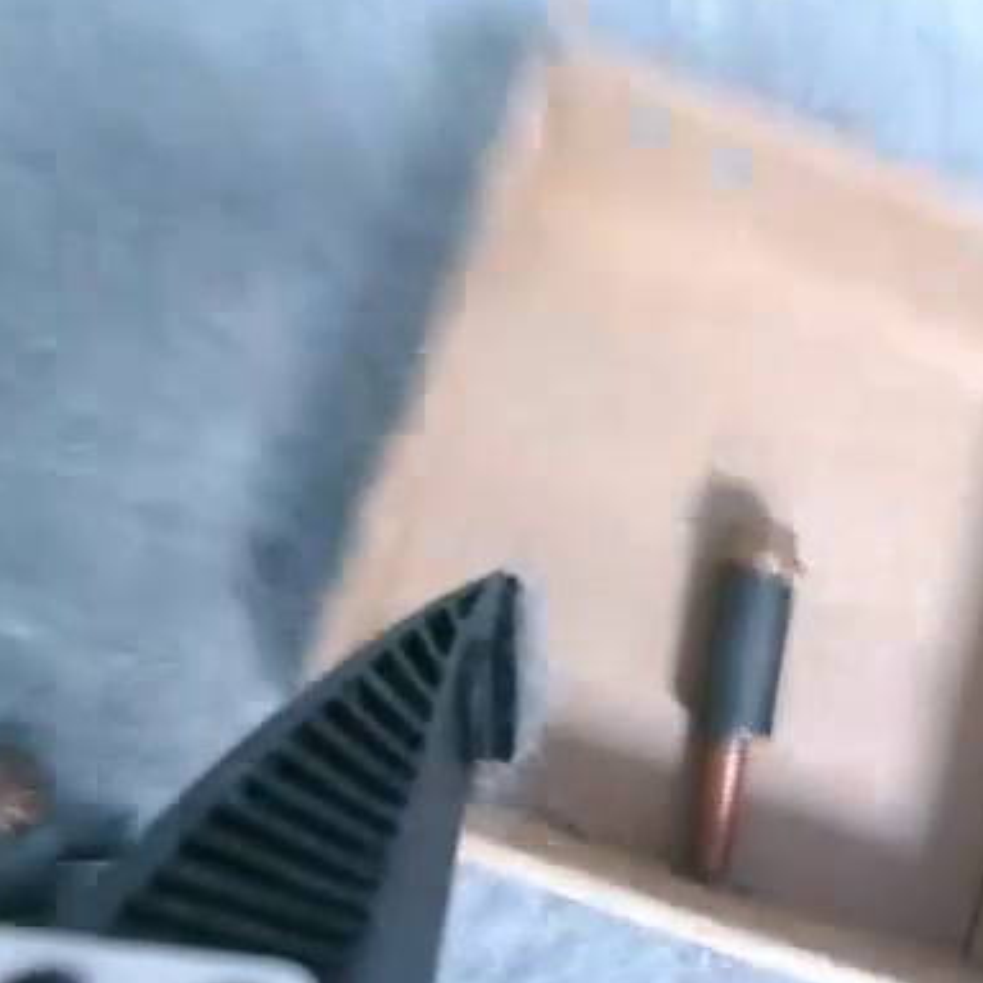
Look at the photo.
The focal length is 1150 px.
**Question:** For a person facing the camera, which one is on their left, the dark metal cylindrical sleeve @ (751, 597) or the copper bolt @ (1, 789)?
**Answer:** The dark metal cylindrical sleeve

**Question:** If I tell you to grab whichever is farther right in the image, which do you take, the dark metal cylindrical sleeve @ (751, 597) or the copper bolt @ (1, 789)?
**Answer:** The dark metal cylindrical sleeve

